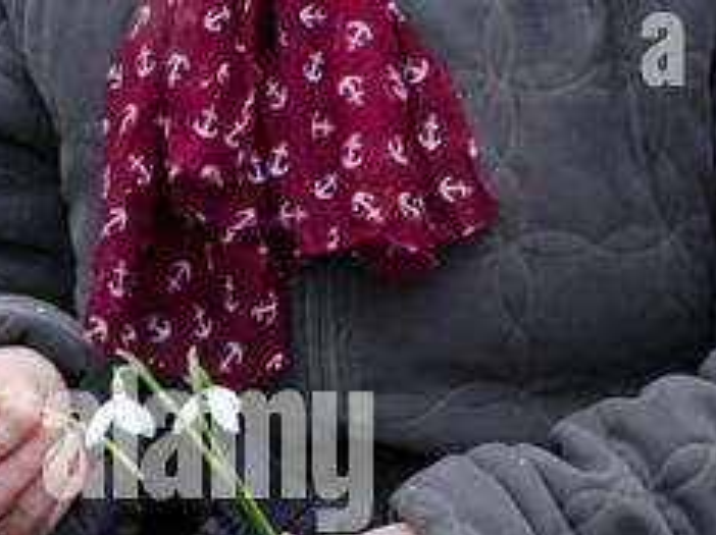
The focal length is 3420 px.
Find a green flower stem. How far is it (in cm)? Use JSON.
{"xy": [1, 395], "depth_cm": 160.0}
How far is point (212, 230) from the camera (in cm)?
163.1
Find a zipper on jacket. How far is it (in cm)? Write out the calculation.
Pixel: (316, 325)
Edge pixels: (313, 264), (319, 389)
Span in the image = √((319 − 313)² + (389 − 264)²) = 125 px
Real span ≈ 6.0 cm
Distance = focal length × real span ÷ span in the image = 3420 × 6.0 ÷ 125 = 164.2 cm
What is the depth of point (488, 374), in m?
1.615
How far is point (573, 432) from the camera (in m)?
1.565
